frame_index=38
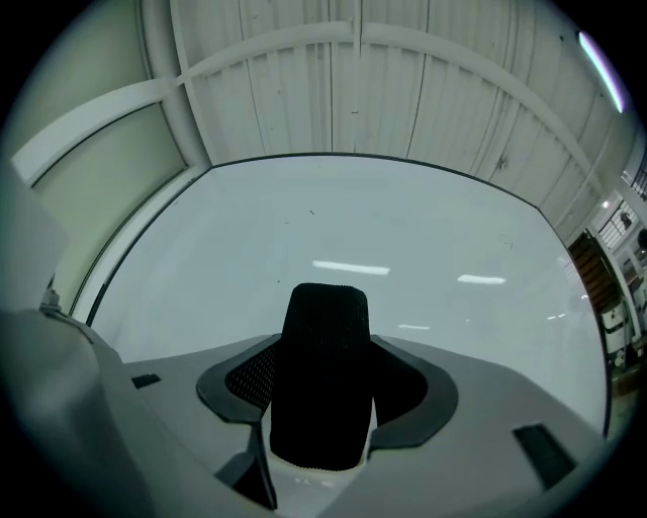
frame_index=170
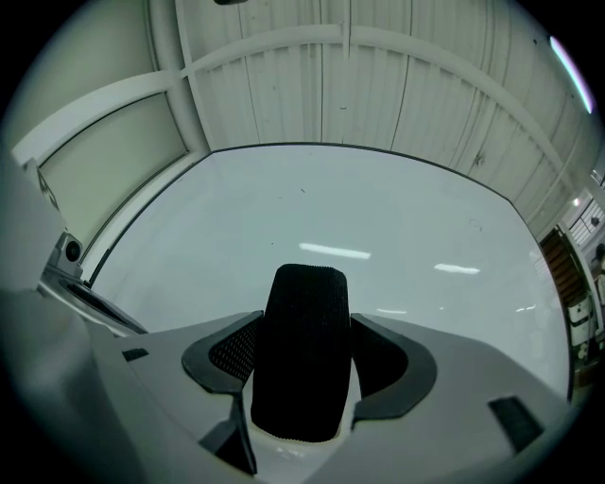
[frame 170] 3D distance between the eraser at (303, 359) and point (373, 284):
8.9 cm
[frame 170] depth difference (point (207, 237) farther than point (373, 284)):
4.9 cm
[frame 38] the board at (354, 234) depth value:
19.8 cm
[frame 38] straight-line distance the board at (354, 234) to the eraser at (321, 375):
16.2 cm
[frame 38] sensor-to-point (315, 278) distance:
16.0 cm
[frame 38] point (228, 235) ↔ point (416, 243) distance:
27.0 cm
